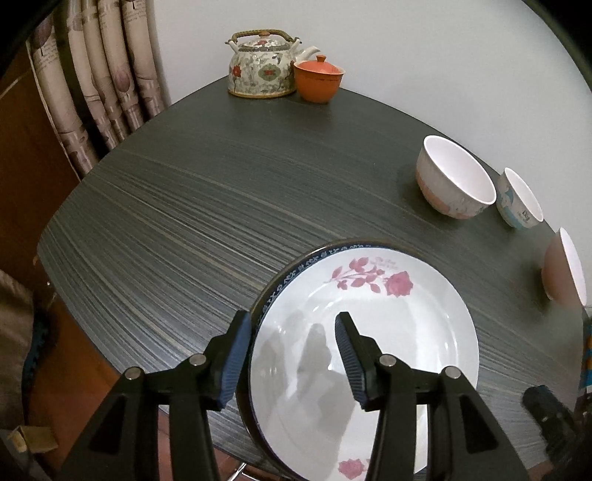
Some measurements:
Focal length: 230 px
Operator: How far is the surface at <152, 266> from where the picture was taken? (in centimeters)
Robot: 17.3 centimetres
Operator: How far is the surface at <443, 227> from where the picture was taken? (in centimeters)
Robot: 22.7 centimetres
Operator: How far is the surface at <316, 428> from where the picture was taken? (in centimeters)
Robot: 10.9 centimetres
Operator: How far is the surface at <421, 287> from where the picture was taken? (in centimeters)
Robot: 15.0 centimetres
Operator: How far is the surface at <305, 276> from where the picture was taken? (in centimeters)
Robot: 13.8 centimetres
